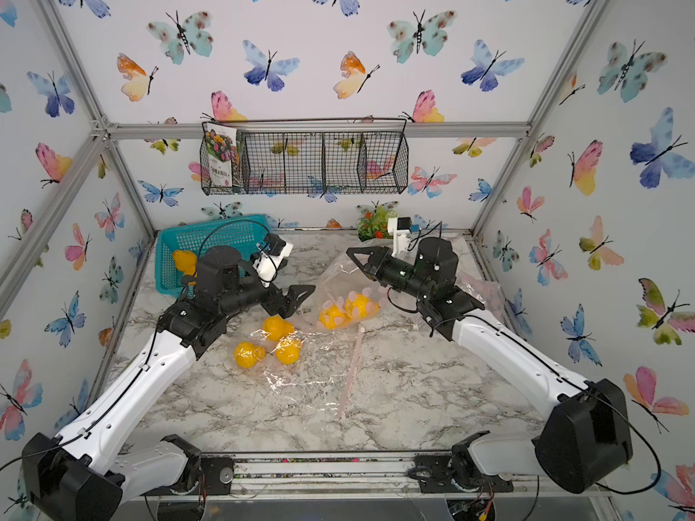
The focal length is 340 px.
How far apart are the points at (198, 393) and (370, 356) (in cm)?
46.4
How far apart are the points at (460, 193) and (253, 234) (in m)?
0.718
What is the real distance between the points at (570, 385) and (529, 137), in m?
0.784
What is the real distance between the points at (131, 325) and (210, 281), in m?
0.615
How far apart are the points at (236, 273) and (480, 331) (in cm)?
39.7
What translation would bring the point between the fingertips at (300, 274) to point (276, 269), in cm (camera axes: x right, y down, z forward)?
-5.0, -1.0, 1.5
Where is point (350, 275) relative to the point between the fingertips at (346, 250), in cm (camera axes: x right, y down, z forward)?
1.2, 5.6, 1.9
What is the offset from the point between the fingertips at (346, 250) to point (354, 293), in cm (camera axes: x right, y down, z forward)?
2.7, 10.0, 5.8
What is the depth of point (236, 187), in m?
0.935
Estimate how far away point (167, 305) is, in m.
1.043
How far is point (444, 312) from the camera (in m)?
0.582
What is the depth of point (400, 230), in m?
0.704
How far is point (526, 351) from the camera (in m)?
0.491
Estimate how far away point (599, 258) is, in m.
0.756
